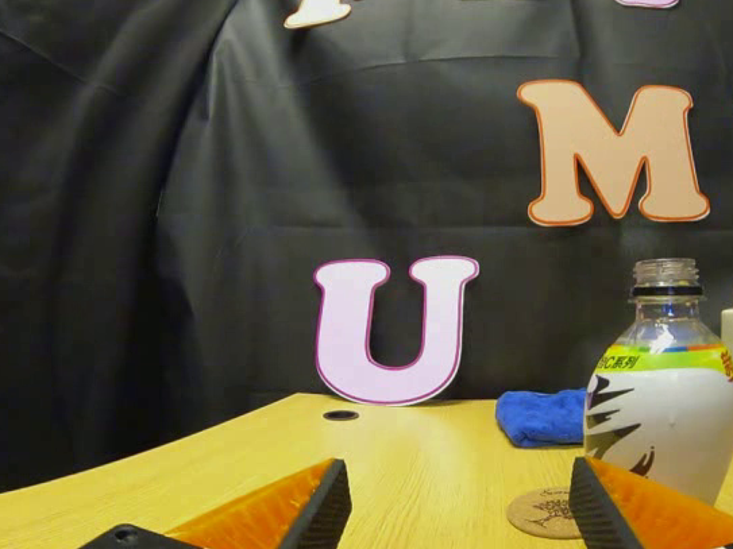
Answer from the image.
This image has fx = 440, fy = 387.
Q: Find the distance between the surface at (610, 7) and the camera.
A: Estimated at 59.2 cm.
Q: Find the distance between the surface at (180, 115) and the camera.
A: Estimated at 75.7 cm.
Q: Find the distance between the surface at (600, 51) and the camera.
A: Estimated at 59.4 cm.
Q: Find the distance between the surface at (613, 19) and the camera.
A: Estimated at 58.9 cm.
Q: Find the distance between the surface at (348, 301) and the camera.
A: Estimated at 68.5 cm.
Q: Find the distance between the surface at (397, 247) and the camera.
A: Estimated at 67.6 cm.
